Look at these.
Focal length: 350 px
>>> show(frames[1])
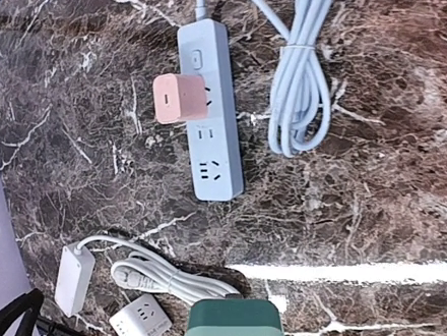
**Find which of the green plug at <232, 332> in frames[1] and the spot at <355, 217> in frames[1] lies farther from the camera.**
Comparing how far the green plug at <232, 332> in frames[1] and the spot at <355, 217> in frames[1] are from the camera, the farther is the spot at <355, 217> in frames[1].

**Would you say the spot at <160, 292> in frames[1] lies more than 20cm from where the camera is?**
yes

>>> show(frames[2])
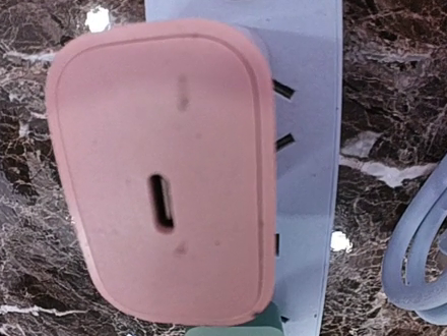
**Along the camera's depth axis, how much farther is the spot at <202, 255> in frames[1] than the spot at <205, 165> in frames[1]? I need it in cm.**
The distance from the camera to the spot at <202, 255> in frames[1] minus the distance to the spot at <205, 165> in frames[1] comes out to 5.9cm.

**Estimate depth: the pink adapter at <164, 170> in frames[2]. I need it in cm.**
The distance from the camera to the pink adapter at <164, 170> in frames[2] comes out to 4.0cm.

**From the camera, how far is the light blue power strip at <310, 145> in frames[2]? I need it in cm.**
Judging by eye, the light blue power strip at <310, 145> in frames[2] is 7.9cm from the camera.

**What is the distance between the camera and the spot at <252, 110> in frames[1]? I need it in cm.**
The distance from the camera to the spot at <252, 110> in frames[1] comes out to 32.9cm.

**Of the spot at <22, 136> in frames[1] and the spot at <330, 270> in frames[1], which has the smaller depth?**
Of the spot at <22, 136> in frames[1] and the spot at <330, 270> in frames[1], the shallower in depth is the spot at <330, 270> in frames[1].

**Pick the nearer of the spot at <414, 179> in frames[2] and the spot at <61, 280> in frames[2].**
Of the two, the spot at <414, 179> in frames[2] and the spot at <61, 280> in frames[2], the one nearest the camera is the spot at <414, 179> in frames[2].

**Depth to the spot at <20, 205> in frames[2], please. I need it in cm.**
The spot at <20, 205> in frames[2] lies at roughly 13.3cm from the camera.

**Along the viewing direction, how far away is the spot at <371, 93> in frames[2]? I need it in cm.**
The z-distance from the camera to the spot at <371, 93> in frames[2] is 9.9cm.

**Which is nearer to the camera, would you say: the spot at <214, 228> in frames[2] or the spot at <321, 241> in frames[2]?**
The spot at <214, 228> in frames[2] and the spot at <321, 241> in frames[2] differ in depth, and the closer of them is the spot at <214, 228> in frames[2].

